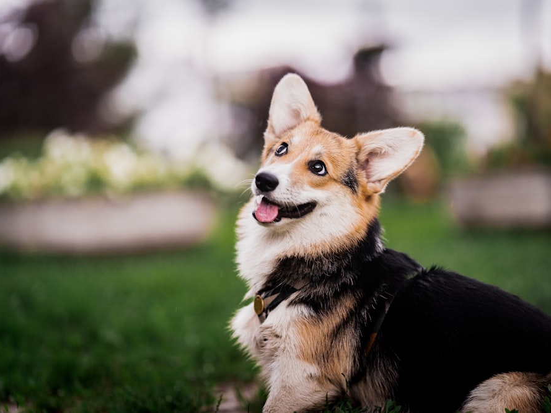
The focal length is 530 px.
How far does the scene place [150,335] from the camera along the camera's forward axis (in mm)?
4379

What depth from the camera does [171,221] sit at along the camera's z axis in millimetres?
8194

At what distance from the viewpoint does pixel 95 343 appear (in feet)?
13.8

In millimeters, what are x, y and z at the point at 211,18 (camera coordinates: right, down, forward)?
(-2431, -7089, 19870)

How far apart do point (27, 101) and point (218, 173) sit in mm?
10699

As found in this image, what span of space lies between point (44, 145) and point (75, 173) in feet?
23.3

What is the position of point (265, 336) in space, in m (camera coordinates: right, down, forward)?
(-0.05, 0.60, 2.44)

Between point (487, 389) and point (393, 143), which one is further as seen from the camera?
point (393, 143)

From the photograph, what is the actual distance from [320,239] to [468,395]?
93cm

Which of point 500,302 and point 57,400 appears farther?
point 57,400

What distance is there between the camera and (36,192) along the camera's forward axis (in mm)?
8094

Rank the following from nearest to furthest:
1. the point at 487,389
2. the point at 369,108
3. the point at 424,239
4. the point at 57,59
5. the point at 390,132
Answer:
1. the point at 487,389
2. the point at 390,132
3. the point at 424,239
4. the point at 57,59
5. the point at 369,108

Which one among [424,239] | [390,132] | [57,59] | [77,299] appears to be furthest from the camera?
[57,59]

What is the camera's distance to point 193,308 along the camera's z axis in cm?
515

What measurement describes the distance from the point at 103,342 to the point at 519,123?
1988 cm

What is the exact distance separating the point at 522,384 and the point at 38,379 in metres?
2.74

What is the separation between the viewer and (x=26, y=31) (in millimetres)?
17096

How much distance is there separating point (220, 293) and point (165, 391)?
2.72 meters

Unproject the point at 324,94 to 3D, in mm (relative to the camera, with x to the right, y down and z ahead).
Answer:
(1864, -4268, 20008)

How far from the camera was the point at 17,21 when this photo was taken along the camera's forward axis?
1714cm

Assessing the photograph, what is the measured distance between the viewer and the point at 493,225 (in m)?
9.27

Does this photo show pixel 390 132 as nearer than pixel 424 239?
Yes

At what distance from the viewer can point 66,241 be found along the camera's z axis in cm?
786
